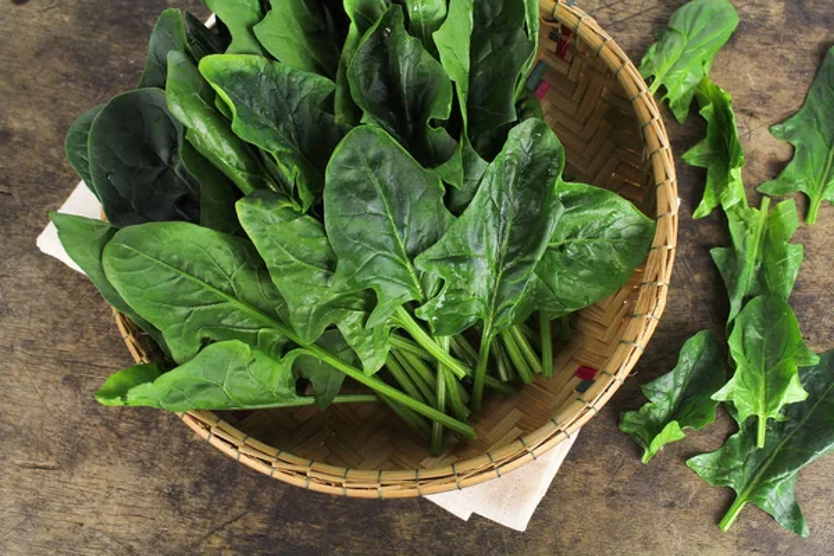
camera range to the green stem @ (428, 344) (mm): 699
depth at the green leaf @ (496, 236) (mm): 655
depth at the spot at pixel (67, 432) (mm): 808
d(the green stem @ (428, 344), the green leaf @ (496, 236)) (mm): 87
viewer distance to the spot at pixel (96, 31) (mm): 857
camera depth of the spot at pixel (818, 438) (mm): 765
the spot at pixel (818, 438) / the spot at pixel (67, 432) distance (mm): 517
